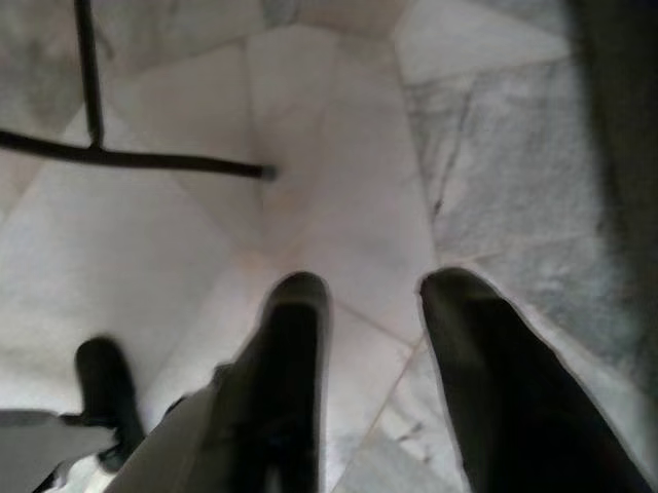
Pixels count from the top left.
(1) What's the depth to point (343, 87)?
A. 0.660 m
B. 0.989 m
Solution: A.
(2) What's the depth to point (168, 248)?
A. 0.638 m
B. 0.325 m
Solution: A.
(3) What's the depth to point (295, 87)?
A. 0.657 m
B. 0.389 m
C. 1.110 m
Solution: A.
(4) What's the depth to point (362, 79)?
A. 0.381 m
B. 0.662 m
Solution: B.
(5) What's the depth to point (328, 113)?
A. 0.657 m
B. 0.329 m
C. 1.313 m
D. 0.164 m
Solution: A.
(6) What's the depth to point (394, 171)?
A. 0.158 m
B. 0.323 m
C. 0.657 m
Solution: C.
